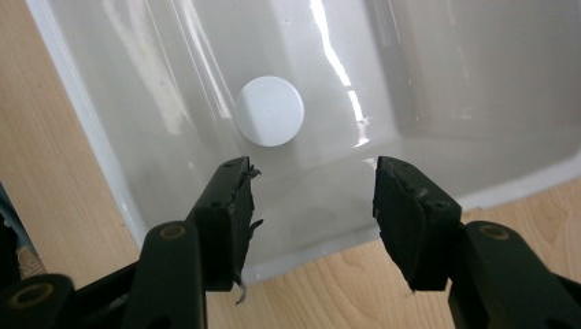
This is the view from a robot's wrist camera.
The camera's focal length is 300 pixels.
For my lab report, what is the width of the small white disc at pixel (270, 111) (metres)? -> 0.039 metres or so.
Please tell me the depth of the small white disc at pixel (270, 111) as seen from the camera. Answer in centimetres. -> Roughly 17.2 centimetres from the viewpoint.
